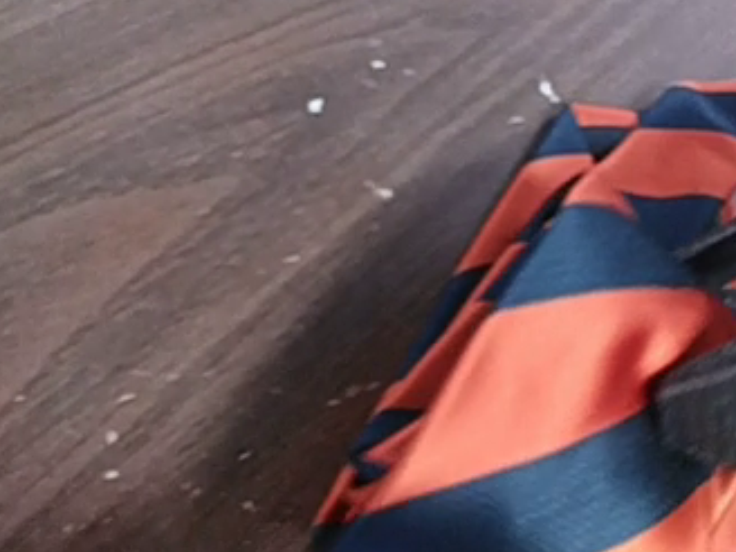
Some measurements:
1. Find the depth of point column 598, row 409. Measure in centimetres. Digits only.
11.6
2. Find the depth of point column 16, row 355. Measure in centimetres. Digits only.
13.1
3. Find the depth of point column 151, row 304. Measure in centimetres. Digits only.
14.3
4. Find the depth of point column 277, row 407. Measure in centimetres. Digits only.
14.5
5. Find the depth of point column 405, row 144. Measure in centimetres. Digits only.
17.4
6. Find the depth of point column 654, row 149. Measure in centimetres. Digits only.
18.6
